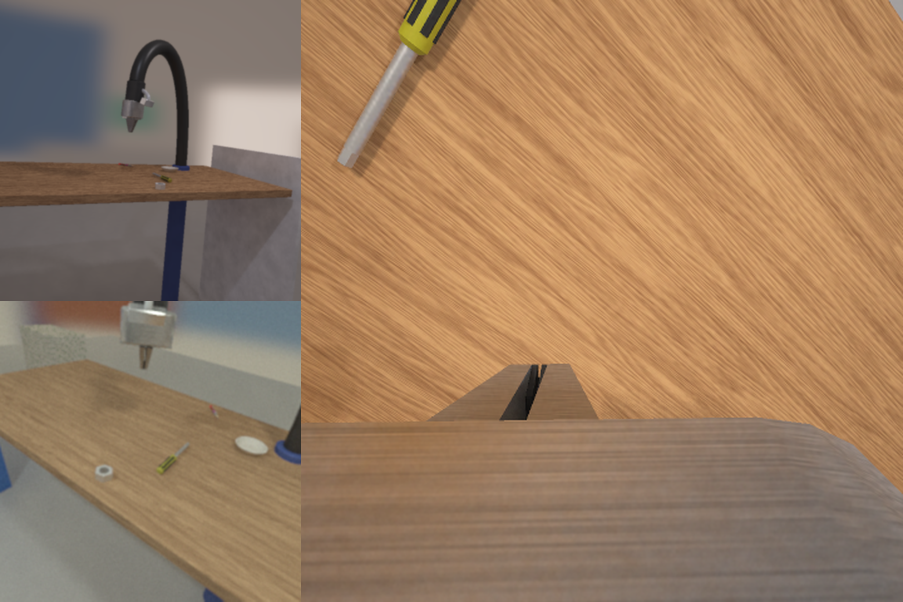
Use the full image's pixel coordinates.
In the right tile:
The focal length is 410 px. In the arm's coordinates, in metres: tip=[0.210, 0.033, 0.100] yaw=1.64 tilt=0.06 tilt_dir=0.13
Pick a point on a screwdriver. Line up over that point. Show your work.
Screwdriver: pixel (415, 43)
Where the gripper would land: (560, 238)
Gap right in the image ≈ -0.076 m
Gap up in the image ≈ 0.110 m
Image right, in the arm's axes = (cos(yaw), sin(yaw)) = (cos(1.64), sin(1.64)) = (-0.069, 0.998)
Image up, in the arm's axes = (-sin(yaw), cos(yaw)) = (-0.998, -0.069)
Move = gap right × image right + gap up × image up = -0.076 × (-0.069, 0.998) + 0.110 × (-0.998, -0.069) = (-0.105, -0.083) m
Target = tip + move = (0.210, 0.033) + (-0.105, -0.083) = (0.105, -0.050) m
Length of the move = √((-0.105)² + (-0.083)²) = 0.134 m
Lined up before moving (within 0.02 m)? 0.134 ≥ 0.02, so no
